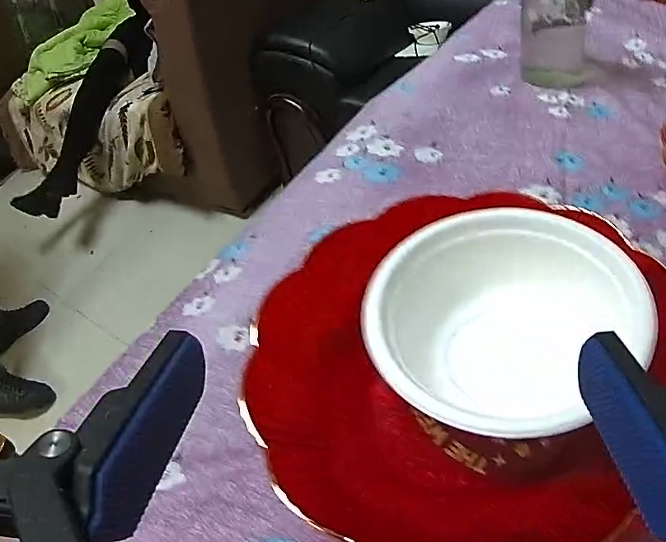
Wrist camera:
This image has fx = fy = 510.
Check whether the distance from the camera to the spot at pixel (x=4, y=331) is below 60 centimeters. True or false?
false
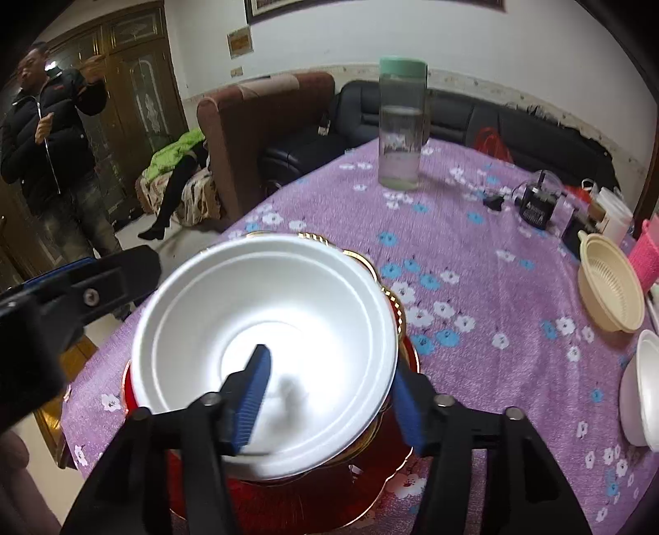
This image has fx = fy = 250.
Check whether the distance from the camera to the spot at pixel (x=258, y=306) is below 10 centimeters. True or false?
false
